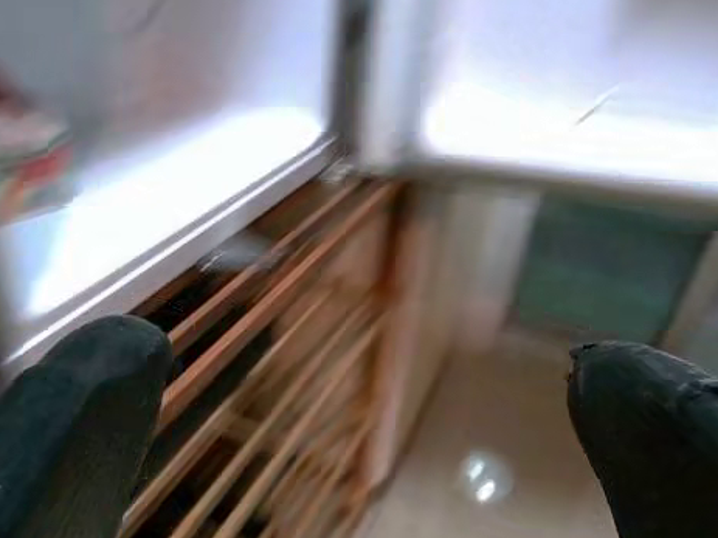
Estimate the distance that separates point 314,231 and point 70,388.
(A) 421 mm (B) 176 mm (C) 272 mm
A
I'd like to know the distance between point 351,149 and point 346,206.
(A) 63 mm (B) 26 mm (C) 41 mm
A
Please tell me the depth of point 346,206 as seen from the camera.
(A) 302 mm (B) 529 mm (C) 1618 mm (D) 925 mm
B
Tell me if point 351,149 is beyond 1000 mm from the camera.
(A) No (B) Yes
A
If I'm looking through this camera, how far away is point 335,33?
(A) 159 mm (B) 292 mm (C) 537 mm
C
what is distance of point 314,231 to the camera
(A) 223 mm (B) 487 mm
B
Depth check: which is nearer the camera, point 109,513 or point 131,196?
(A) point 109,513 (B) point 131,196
A
